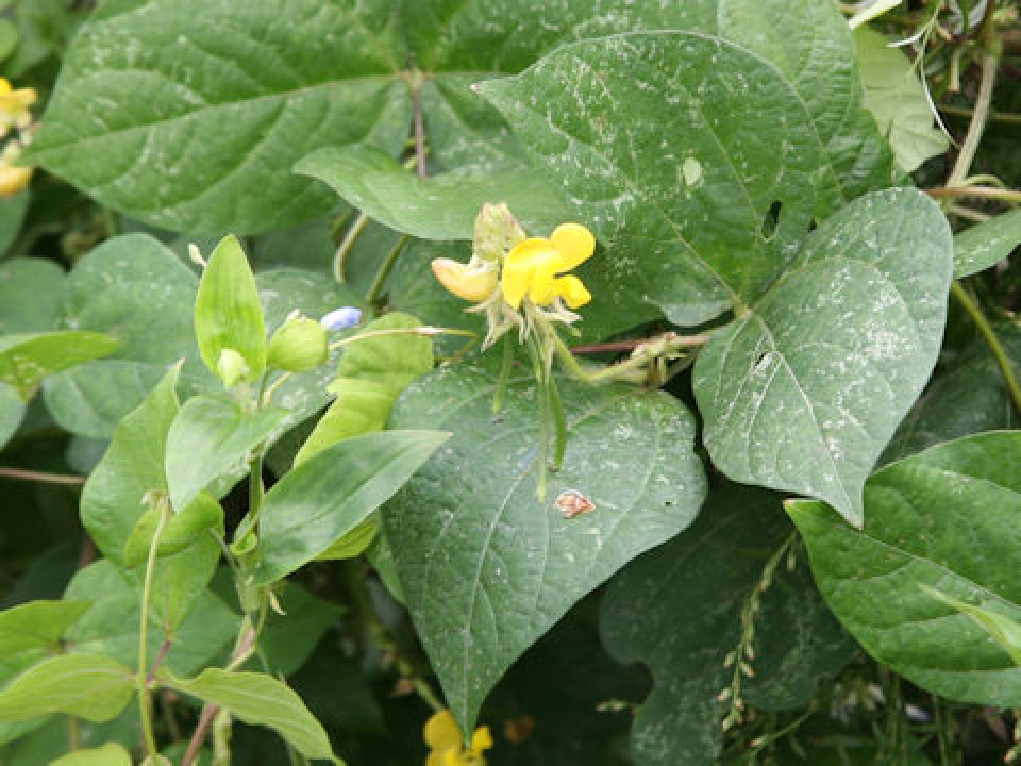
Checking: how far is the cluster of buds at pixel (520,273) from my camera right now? 13.1 inches
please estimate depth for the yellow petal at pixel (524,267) 13.1 inches
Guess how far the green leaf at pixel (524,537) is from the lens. 13.9 inches
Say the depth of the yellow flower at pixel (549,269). 13.1 inches
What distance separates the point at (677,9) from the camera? 16.0 inches
